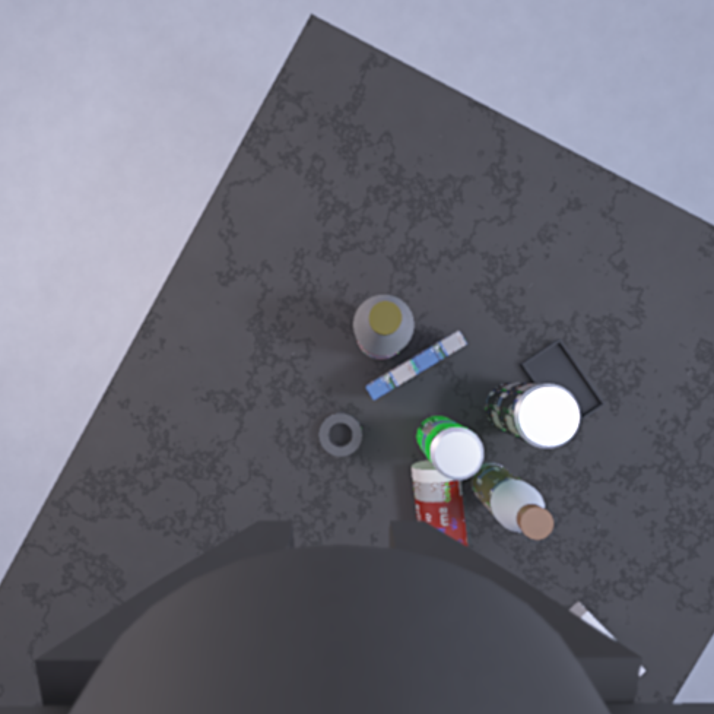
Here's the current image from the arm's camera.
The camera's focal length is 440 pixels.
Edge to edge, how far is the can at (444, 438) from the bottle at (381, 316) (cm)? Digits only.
9

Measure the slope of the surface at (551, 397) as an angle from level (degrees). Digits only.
0

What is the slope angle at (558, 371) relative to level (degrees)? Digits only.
0

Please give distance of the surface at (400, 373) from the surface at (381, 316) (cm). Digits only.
11

